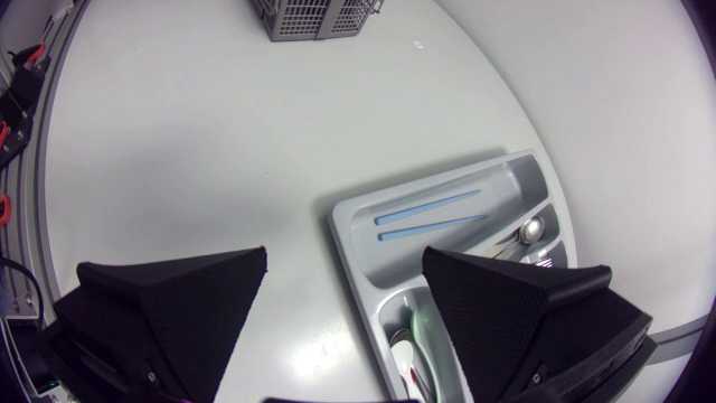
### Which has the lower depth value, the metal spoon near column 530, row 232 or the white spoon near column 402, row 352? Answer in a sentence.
The closer one is the white spoon.

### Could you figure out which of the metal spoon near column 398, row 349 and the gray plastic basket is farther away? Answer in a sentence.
The more distant is the gray plastic basket.

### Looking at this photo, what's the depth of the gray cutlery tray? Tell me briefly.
Depth: 24.7 cm.

